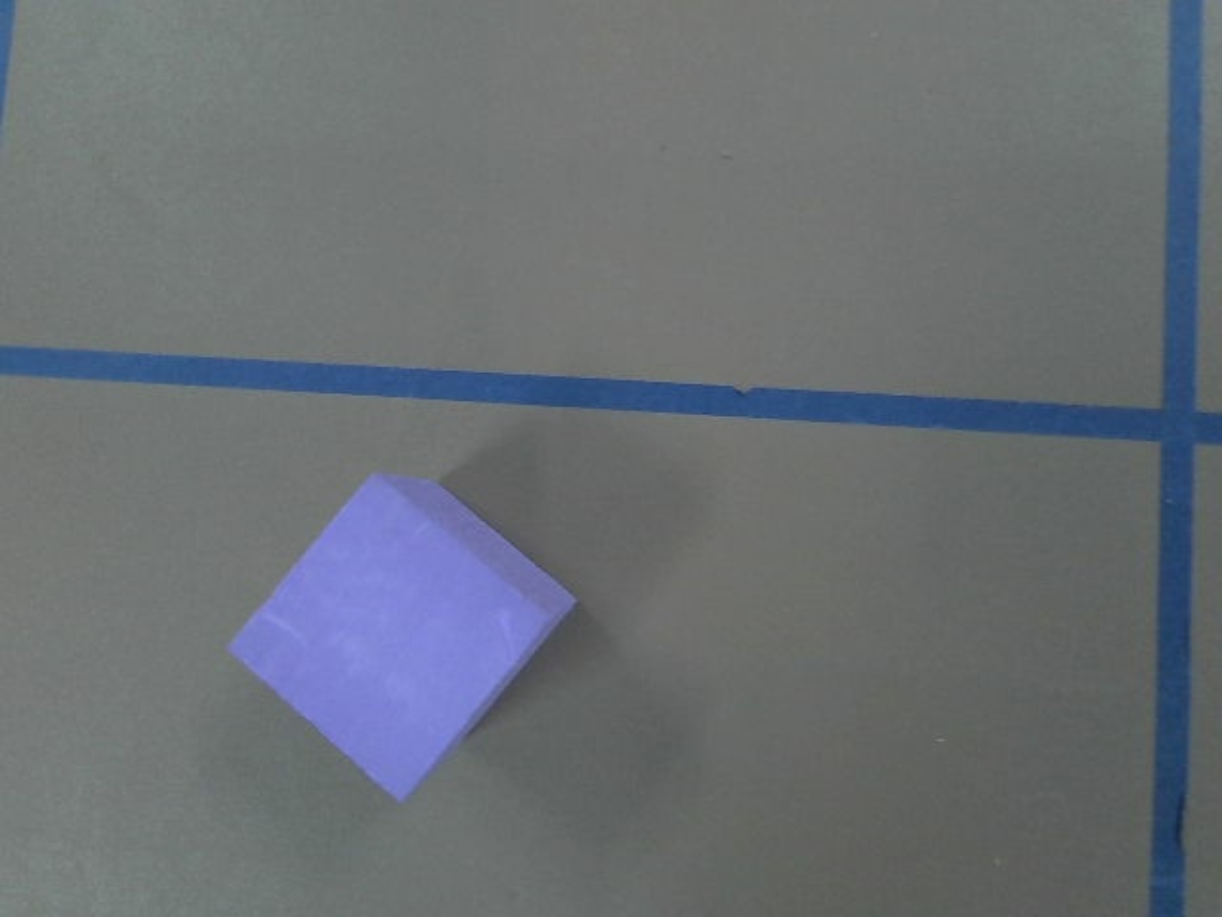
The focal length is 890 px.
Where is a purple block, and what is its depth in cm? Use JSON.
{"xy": [409, 612], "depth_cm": 22.5}
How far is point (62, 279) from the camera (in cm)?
30.2
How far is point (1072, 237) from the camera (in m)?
0.277
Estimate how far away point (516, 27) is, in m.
0.295
